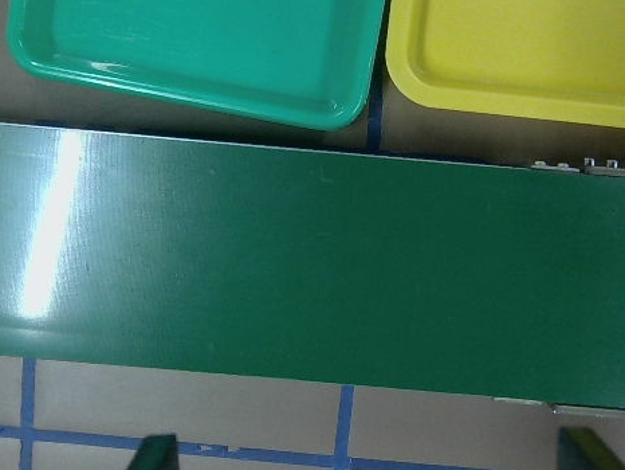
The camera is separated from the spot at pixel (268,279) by 0.402 metres.
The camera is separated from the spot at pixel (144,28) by 0.443 metres.
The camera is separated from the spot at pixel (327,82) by 0.444 metres.
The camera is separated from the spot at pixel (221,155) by 0.392 metres.
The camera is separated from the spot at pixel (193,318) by 0.406 metres.
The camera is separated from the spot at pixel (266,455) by 0.489 metres.
